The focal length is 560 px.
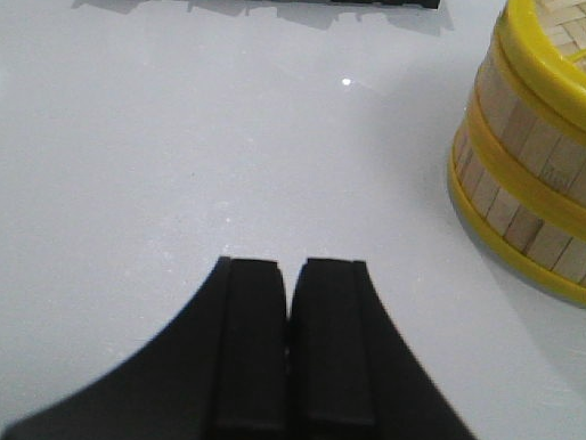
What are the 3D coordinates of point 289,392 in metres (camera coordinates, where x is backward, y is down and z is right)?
(-0.084, 0.025, -0.001)

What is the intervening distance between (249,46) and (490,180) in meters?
0.290

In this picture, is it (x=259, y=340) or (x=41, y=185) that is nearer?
(x=259, y=340)

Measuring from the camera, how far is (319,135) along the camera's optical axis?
18.67 inches

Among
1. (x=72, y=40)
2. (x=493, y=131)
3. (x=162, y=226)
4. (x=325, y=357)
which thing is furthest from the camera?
(x=72, y=40)

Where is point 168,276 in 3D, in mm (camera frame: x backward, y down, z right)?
(-375, 37, -83)

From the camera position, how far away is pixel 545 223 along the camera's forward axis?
1.163 feet

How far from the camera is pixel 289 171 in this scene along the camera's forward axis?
17.49 inches

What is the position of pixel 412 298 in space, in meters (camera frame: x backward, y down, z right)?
(-0.376, 0.051, 0.079)

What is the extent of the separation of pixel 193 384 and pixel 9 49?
548 mm

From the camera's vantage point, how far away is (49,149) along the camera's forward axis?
44.3cm

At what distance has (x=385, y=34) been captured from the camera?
0.580 meters

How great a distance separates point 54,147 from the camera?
445 mm

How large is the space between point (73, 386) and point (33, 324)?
2.00 inches

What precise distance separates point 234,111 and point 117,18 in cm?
19.2

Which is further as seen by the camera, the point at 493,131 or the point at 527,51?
the point at 493,131

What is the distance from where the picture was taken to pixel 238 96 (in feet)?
1.646

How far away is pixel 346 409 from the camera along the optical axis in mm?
78

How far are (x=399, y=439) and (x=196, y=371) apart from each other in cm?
2.9

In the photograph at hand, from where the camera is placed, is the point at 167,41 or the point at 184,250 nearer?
the point at 184,250

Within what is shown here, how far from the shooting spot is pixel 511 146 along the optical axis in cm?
35.2

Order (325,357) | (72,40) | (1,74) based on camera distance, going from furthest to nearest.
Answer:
(72,40) → (1,74) → (325,357)
